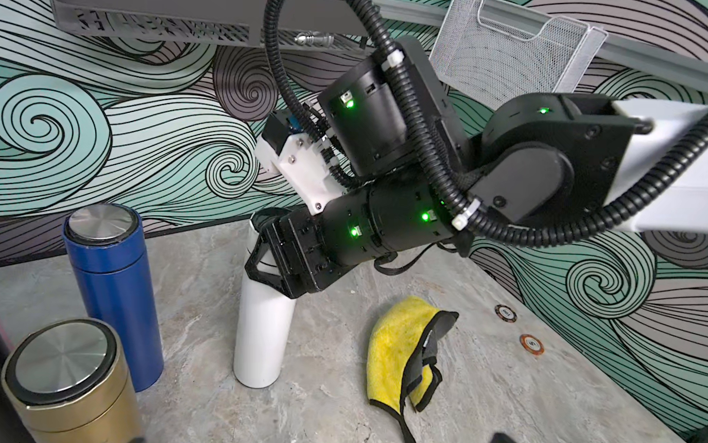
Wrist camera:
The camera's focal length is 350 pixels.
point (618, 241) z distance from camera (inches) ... 26.1
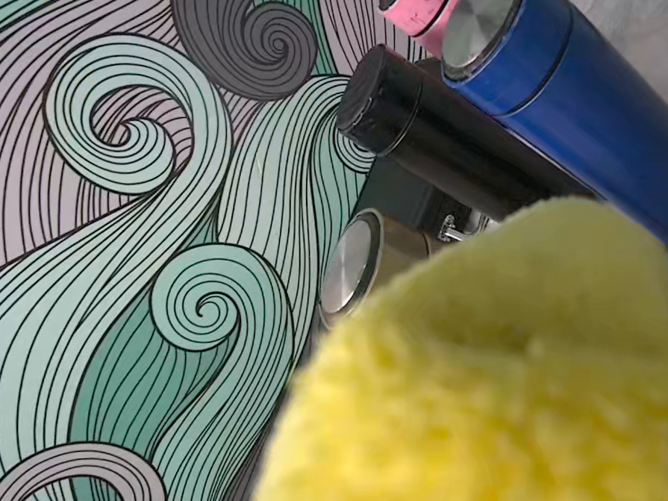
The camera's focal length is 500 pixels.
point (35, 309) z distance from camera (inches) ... 27.1
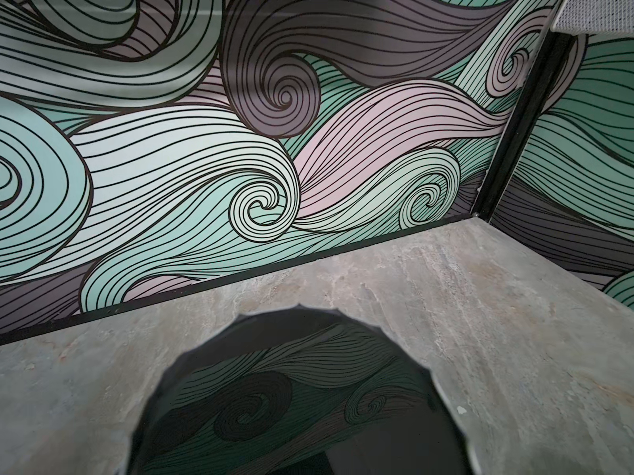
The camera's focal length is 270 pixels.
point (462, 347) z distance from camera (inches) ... 13.2
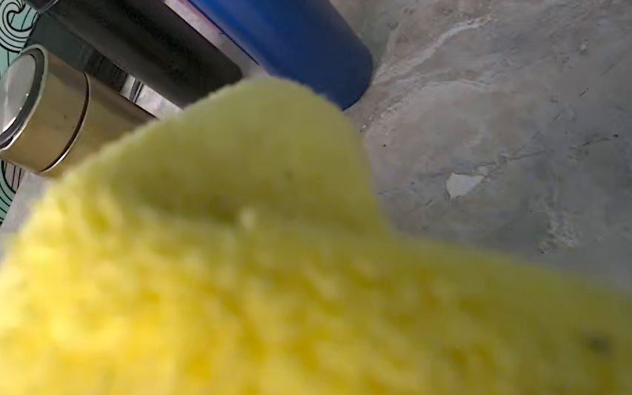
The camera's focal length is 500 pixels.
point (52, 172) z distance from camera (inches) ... 10.0
